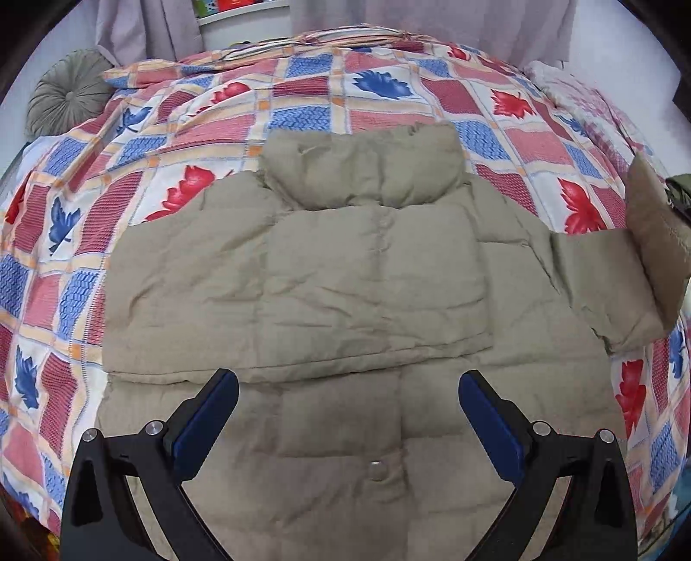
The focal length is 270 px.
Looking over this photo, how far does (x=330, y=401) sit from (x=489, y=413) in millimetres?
128

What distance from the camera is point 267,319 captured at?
0.199 m

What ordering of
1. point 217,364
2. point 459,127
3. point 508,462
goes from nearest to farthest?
1. point 508,462
2. point 217,364
3. point 459,127

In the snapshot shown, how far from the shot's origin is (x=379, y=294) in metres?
0.213

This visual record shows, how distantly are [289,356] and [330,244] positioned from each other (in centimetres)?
10.1

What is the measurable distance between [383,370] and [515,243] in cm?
19.9

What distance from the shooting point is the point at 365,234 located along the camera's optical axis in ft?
0.767

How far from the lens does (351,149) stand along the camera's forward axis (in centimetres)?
25.9

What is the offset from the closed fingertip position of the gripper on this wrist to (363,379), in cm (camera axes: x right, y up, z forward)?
(1.1, -2.7, 6.0)

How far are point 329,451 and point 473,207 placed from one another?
10.55 inches

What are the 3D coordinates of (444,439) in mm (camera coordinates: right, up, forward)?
(72, -108, 169)

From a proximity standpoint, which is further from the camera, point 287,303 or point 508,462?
point 287,303

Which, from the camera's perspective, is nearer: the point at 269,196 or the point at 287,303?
the point at 287,303

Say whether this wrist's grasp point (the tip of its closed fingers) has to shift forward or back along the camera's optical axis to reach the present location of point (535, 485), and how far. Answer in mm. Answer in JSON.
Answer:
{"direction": "back", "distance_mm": 89}

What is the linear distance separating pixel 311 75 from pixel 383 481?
646 millimetres

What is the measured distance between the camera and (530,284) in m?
0.225

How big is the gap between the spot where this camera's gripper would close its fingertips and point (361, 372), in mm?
68

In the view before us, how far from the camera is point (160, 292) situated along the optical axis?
7.77 inches

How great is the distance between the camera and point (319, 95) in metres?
0.348

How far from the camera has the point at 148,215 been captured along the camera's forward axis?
27.8 centimetres

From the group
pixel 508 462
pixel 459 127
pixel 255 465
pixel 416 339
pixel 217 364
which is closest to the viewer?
pixel 508 462

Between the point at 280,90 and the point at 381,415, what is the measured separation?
477mm

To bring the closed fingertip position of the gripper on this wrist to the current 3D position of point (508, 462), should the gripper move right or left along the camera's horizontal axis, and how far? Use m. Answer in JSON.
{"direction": "right", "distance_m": 0.049}

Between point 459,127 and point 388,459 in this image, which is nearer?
point 388,459

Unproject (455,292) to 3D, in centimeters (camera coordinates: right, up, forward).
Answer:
(9.1, 0.3, 21.5)

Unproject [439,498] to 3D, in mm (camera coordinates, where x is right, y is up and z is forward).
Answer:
(66, -147, 144)

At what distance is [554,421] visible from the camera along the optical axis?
0.166 m
